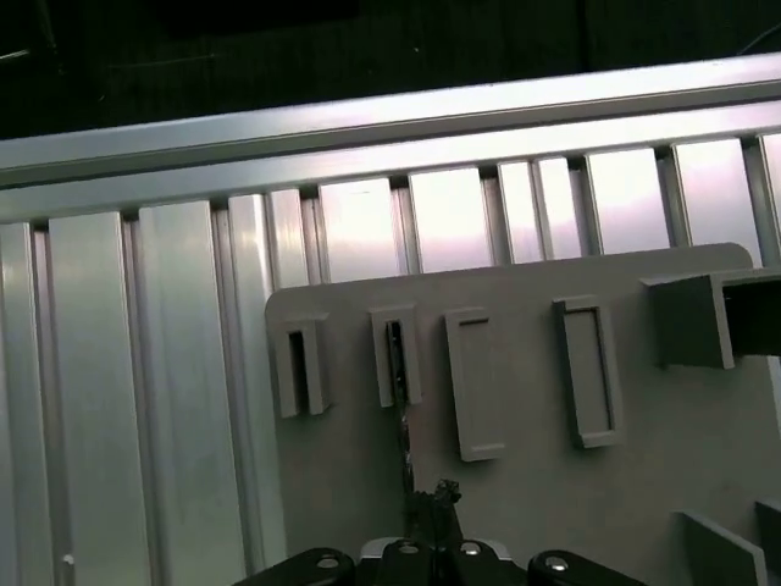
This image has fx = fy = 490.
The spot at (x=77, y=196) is 0 millimetres above the table.
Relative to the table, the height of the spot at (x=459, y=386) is 17 millimetres.
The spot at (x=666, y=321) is 17 millimetres above the table.
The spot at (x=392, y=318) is 28 millimetres above the table.
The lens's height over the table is 206 millimetres.
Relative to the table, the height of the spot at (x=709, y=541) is 25 millimetres.
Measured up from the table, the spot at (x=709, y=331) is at 41 millimetres.
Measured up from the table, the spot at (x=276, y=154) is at 0 millimetres.
